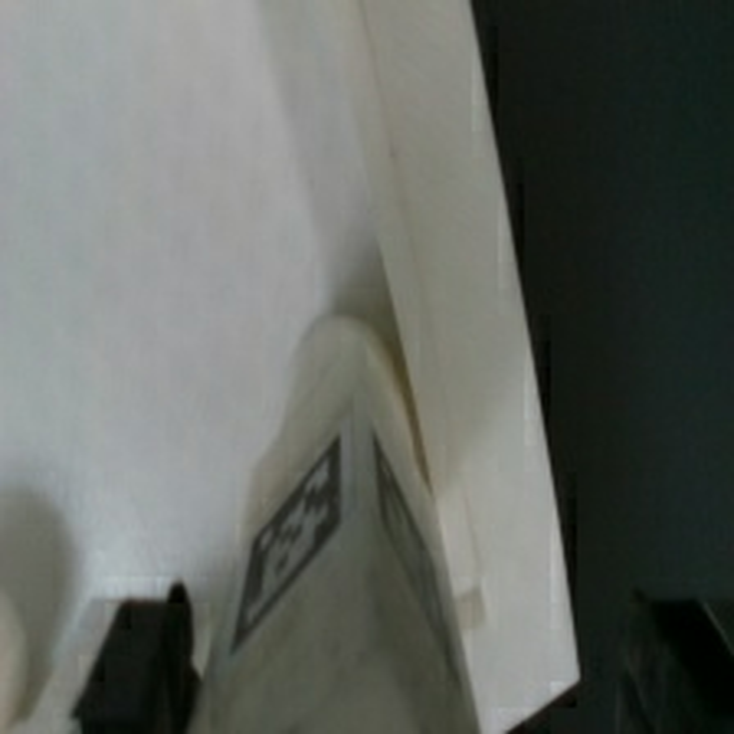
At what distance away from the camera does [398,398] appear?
125mm

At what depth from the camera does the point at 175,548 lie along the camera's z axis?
0.466 feet

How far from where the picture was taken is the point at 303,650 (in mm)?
64

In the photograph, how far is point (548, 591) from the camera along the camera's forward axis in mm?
127

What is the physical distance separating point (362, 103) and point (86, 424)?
0.088 metres

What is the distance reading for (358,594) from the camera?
2.44 inches

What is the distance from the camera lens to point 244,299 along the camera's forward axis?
13.3cm

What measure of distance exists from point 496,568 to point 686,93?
87mm

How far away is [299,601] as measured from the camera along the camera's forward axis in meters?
0.070

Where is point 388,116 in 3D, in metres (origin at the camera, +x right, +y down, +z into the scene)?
(0.003, -0.028, 0.104)

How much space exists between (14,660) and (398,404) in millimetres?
111

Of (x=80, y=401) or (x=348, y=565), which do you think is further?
(x=80, y=401)

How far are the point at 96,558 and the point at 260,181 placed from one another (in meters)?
0.074

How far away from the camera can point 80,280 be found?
0.426 feet

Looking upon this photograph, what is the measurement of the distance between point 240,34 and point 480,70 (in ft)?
0.188

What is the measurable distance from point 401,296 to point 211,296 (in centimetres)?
5.2

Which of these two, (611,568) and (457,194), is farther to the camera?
(611,568)

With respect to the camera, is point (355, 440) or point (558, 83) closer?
point (355, 440)

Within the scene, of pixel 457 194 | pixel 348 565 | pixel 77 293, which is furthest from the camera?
pixel 77 293

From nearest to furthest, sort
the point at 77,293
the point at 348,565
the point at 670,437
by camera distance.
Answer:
the point at 348,565 → the point at 77,293 → the point at 670,437

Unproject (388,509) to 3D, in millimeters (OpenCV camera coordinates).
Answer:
(2, 13, 79)

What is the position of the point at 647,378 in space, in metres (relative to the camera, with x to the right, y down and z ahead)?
(0.079, 0.003, 0.149)

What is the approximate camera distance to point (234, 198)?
5.08 inches
